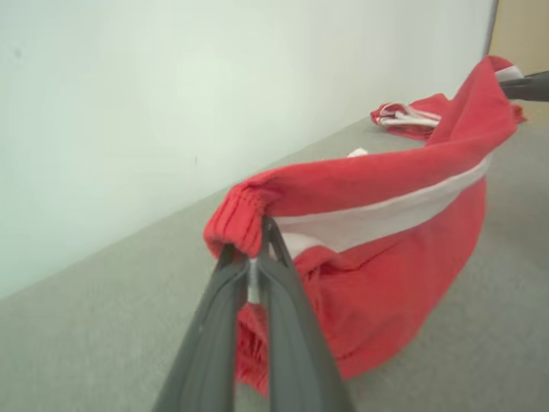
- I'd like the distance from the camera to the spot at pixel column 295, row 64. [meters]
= 0.630
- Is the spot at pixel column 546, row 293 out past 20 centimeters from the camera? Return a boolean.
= True
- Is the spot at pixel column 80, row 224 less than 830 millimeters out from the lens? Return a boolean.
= True
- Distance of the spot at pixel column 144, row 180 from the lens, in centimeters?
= 50.6
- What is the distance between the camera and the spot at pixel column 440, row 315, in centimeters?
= 23.9
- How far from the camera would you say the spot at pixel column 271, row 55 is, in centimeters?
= 58.6
